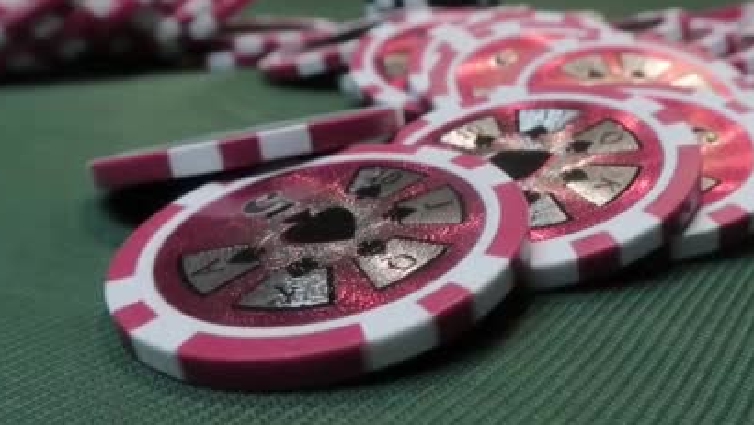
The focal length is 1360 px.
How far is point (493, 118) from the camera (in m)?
0.152
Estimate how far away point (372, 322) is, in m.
0.118
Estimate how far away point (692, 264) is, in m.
0.136
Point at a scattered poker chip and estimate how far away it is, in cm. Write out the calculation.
Location: (319, 267)
Opposite edges: (113, 315), (525, 219)
Size in pixels = sqrt((525 - 113)^2 + (315 - 219)^2) = 423 px
Actual size: about 3.9 cm
Depth = focal length * actual size / size in pixels = 1360 * 3.9 / 423 = 12.5 cm
